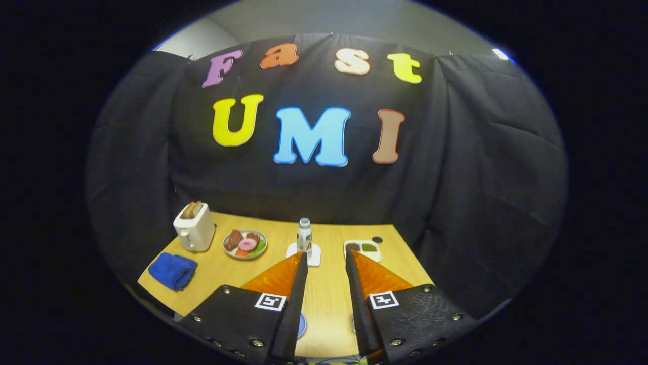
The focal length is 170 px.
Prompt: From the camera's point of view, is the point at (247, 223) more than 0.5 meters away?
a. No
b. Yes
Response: b

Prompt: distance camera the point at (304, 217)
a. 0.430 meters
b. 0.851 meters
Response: b

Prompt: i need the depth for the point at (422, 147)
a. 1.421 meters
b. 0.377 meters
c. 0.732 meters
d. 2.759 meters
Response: c

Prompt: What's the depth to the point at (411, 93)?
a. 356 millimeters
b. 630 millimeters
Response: b

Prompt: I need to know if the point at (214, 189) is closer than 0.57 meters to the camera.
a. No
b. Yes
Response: a

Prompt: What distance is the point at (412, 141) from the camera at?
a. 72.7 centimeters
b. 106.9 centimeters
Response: a

